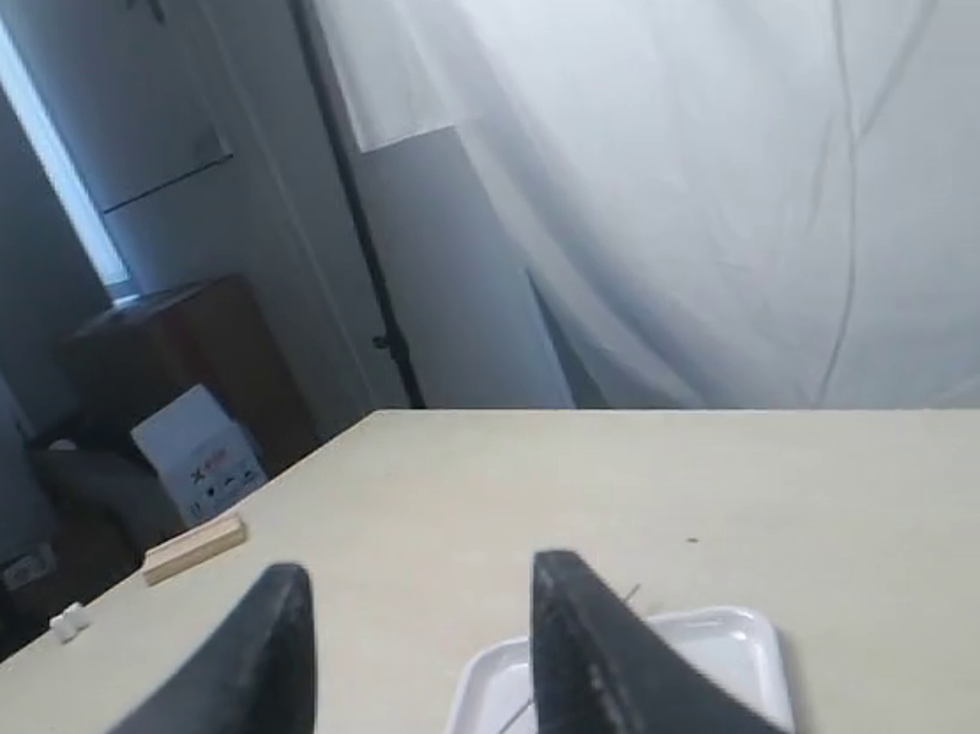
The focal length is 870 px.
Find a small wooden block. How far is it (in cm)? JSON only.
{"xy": [225, 533], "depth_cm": 97.2}
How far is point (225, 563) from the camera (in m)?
0.936
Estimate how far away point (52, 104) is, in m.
2.436
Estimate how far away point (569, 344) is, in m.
1.477
